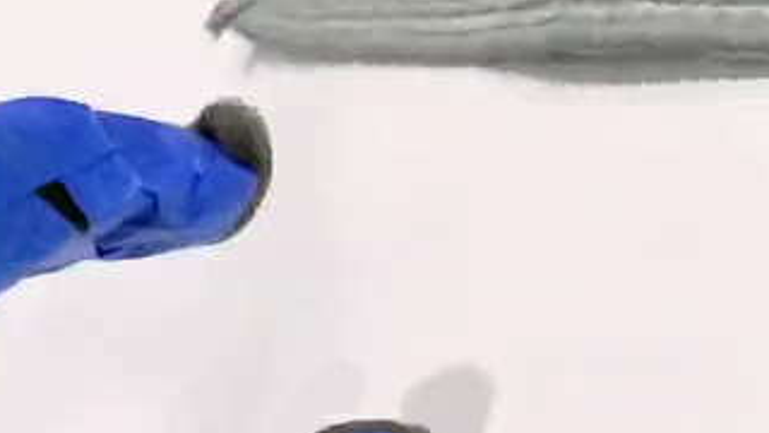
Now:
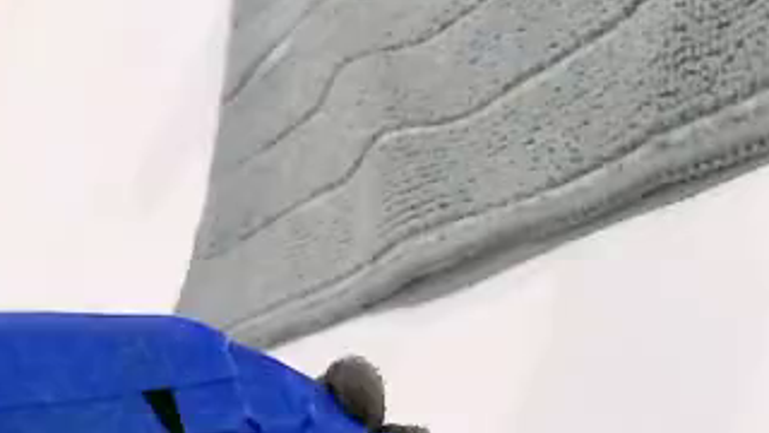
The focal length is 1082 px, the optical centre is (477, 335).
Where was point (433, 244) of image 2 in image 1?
[599, 20]
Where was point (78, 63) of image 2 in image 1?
out of view
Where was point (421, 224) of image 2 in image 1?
out of view
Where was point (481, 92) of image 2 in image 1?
out of view
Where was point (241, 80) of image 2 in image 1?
out of view
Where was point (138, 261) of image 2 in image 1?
out of view
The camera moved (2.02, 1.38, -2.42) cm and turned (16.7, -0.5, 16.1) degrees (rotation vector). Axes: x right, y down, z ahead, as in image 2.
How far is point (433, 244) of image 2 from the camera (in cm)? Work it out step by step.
Same point in image 1: (599, 20)
Lens distortion: small
Without the rotation = (599, 20) rotated by (-16.7, 0.5, -16.1) degrees = (558, 318)
Parallax in x = 558 − 433 = 125 px
Pixels from centre = 558 − 477 = 81 px
Depth = (focal length × move right − pixels from centre × move ahead) / parallax = (1082 × 2.02 − 81 × (-2.42)) / 125 = (2185.64 − (-196.02)) / 125 = 2381.66 / 125 = 19.1 cm
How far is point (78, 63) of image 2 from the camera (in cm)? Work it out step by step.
Same point in image 1: out of view, so can't triangulate
Depth ≈ 43.1 cm
